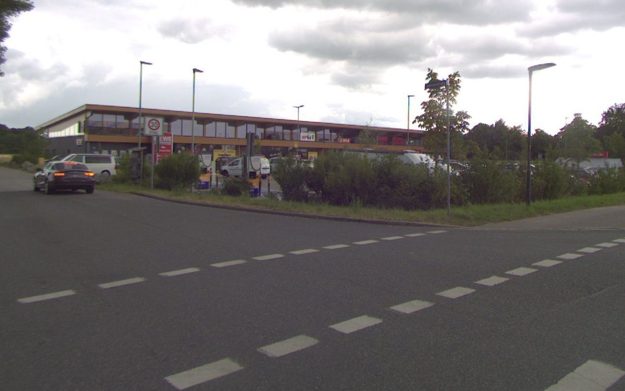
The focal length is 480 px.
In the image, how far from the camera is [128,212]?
14.1 m

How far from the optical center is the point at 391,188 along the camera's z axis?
17.6 m

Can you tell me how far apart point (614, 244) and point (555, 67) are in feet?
23.7

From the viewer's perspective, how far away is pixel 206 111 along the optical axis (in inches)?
2975

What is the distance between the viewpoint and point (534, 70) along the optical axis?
42.9ft

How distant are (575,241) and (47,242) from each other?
9.49 m

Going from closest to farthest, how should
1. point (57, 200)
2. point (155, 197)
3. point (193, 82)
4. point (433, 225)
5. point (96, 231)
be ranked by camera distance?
point (96, 231) → point (433, 225) → point (57, 200) → point (155, 197) → point (193, 82)

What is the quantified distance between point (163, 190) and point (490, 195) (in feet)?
45.2

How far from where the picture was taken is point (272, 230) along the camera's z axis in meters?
10.4

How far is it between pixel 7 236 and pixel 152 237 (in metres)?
2.99

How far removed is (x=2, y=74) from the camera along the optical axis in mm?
18473

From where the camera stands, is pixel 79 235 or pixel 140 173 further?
pixel 140 173

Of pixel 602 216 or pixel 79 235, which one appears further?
pixel 602 216

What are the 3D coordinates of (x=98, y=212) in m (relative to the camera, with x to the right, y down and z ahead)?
(-5.98, 0.42, 14.05)

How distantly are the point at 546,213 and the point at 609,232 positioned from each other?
155 inches

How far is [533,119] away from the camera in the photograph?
13.2 meters

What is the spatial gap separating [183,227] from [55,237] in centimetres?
243

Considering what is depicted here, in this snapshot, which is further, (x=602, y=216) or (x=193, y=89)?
(x=193, y=89)

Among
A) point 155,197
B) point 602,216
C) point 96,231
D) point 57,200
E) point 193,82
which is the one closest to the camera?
point 96,231

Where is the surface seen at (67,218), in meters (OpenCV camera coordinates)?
(-6.24, 0.53, 12.83)

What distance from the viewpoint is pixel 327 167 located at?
67.0 feet

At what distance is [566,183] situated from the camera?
20.1 metres

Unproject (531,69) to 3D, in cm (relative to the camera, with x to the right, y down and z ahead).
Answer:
(615, -341, 1306)
